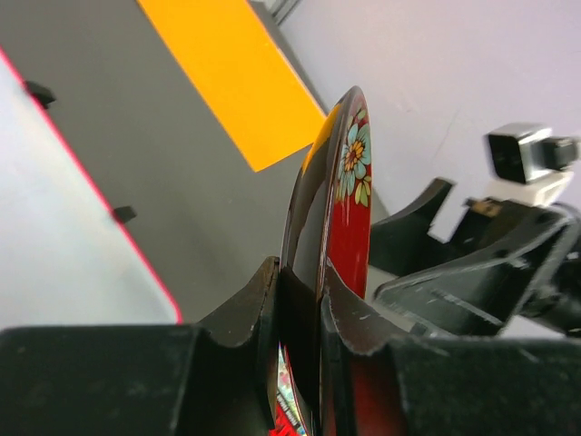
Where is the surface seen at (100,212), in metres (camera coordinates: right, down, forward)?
(-0.178, -0.006, 0.322)

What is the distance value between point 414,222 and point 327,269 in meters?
0.212

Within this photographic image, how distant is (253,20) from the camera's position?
66.6 cm

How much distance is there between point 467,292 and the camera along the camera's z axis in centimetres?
22.3

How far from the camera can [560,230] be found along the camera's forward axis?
0.209 meters

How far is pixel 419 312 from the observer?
223 mm

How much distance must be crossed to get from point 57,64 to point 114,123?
8.4cm

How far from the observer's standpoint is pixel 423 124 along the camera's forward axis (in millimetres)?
677

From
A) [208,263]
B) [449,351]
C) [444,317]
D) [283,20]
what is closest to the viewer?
[449,351]

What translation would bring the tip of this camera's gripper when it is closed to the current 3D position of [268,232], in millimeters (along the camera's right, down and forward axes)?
(-38, 1, 342)

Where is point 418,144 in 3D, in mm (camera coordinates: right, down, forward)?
(241, -145, 695)

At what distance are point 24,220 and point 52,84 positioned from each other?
0.709ft

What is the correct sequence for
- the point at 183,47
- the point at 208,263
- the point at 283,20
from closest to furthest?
1. the point at 208,263
2. the point at 183,47
3. the point at 283,20

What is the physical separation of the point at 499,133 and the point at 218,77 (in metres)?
0.421

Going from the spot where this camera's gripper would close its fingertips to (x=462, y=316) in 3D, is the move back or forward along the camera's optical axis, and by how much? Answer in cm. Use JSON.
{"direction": "forward", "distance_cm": 7.7}

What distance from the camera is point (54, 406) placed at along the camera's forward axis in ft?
0.098

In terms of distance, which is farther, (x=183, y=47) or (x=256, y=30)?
(x=256, y=30)

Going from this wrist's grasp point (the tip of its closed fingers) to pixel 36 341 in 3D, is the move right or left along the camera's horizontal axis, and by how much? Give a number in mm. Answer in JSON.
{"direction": "left", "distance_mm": 26}

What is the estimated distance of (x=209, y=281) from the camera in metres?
0.405

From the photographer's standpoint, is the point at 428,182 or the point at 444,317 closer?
the point at 444,317

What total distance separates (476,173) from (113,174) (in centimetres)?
59.3

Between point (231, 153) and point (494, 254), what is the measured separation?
378 millimetres

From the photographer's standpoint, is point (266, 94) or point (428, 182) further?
point (428, 182)

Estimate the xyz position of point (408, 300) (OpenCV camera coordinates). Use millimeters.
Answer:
(70, 51, 219)

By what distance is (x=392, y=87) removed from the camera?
69.0cm

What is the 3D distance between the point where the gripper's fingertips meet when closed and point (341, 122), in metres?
0.060

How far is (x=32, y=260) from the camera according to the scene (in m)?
0.222
